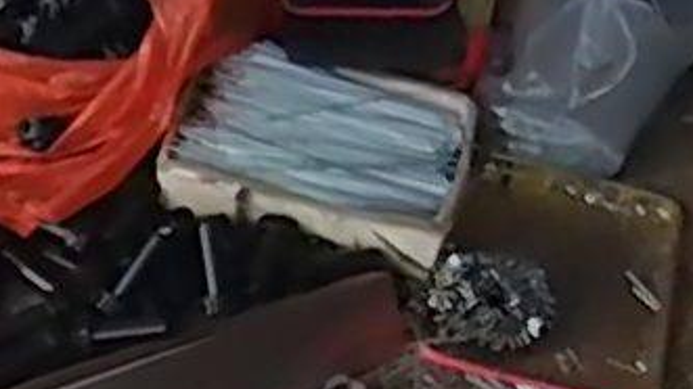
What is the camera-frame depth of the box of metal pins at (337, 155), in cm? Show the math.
Edges: (183, 115), (464, 189)
Physical size across the view ~ 12.7 cm
Size in pixels = sqrt((464 - 183)**2 + (189 - 115)**2) = 291 px
Focal length ~ 1220 px
Depth = focal length * physical size / size in pixels = 1220 * 12.7 / 291 = 53.2 cm
